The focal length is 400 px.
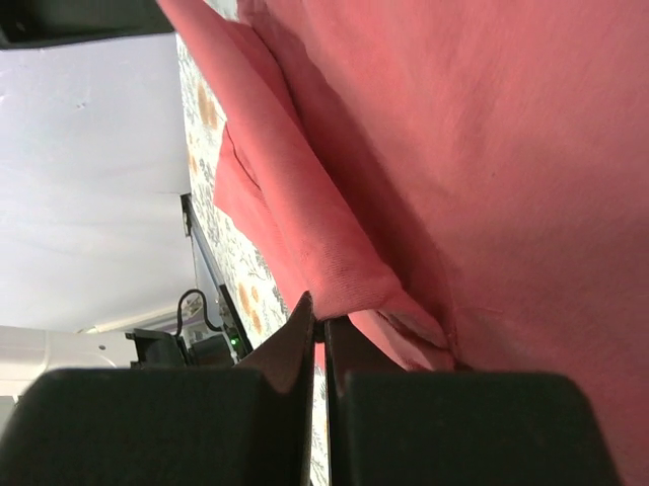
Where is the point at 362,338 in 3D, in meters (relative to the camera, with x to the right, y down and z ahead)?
(0.009, 0.022, 0.097)

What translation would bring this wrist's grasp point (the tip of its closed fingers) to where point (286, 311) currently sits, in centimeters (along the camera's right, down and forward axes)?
(-3.0, 3.4, 18.0)

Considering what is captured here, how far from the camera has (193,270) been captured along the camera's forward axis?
817 millimetres

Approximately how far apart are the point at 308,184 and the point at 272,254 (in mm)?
137

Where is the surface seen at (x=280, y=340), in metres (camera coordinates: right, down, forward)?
(-0.011, 0.022, 0.095)

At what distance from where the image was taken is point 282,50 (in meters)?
0.20

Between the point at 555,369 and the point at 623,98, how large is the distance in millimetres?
72

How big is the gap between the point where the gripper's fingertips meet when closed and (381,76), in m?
0.09

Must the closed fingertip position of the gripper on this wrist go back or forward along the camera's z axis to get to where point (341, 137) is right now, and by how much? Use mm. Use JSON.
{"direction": "forward", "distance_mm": 34}

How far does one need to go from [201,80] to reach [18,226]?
0.40 metres

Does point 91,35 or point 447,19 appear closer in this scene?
point 447,19

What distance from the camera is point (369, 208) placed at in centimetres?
17.6

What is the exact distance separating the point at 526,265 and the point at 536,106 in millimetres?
44

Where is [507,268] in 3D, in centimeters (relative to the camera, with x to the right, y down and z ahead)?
(5.5, 0.6, 11.9)

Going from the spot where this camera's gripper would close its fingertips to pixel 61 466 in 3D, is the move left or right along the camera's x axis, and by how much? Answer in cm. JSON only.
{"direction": "left", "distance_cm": 1.8}

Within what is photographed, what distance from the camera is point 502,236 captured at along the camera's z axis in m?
0.12

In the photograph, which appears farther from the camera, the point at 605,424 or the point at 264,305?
the point at 264,305

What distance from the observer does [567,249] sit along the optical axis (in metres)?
0.10

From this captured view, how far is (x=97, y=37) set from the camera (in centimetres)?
19.6

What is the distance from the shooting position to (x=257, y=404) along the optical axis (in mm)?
36

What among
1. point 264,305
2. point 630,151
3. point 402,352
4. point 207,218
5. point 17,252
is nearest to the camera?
point 630,151

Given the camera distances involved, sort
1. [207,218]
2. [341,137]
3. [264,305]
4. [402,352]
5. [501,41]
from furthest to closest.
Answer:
[207,218], [264,305], [341,137], [402,352], [501,41]

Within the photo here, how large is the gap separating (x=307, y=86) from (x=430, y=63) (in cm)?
8.0

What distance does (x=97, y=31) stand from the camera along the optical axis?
0.638ft

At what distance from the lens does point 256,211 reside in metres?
0.26

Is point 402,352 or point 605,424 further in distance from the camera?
point 402,352

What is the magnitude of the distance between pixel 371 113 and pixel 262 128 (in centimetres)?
4.4
